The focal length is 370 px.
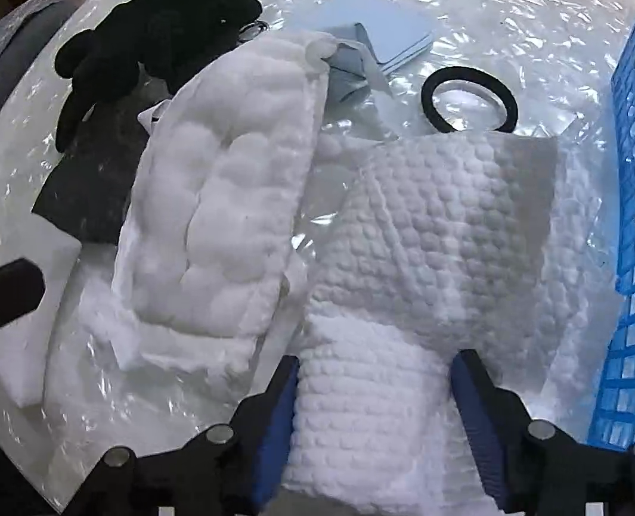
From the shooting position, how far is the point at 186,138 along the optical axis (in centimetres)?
15.1

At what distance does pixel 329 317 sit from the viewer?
0.382 feet

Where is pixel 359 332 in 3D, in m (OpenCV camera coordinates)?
(0.013, 0.023, 0.112)

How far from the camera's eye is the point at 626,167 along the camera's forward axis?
0.413 ft

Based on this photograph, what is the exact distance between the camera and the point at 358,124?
6.61 inches

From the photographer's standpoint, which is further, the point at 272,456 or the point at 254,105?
the point at 254,105

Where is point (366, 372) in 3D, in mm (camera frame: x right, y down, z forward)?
(14, 34, 105)

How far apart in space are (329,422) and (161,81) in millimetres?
205

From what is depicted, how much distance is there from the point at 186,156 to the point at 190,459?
121 millimetres

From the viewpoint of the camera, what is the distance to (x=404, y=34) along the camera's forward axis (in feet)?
0.600

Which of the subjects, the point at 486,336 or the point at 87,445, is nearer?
the point at 486,336

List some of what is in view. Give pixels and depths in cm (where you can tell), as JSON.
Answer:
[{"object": "black hair ring", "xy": [427, 103]}, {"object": "white waffle-textured cloth", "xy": [436, 245], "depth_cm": 10.7}, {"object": "fluffy white quilted cloth", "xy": [234, 198], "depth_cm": 14.7}]

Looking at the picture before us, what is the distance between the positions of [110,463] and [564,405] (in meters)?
0.153

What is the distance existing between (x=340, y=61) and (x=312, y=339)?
126 millimetres

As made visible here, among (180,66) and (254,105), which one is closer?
(254,105)

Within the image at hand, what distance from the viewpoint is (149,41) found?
17.2 centimetres

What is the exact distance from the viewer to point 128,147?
17.9 centimetres

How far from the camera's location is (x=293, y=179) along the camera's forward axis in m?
0.149
